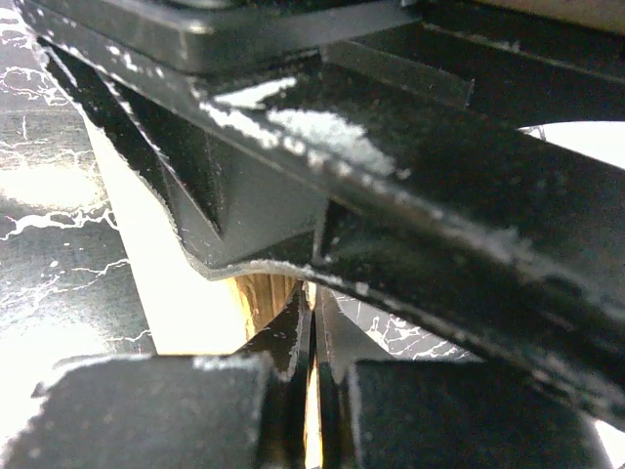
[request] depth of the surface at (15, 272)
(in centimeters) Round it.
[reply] ~25 centimeters.
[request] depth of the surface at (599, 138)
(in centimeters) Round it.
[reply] ~51 centimeters.
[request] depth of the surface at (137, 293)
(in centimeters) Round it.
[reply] ~28 centimeters.
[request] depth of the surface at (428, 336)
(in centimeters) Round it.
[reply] ~40 centimeters.
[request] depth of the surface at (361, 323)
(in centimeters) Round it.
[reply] ~37 centimeters.
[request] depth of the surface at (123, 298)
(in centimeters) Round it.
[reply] ~28 centimeters.
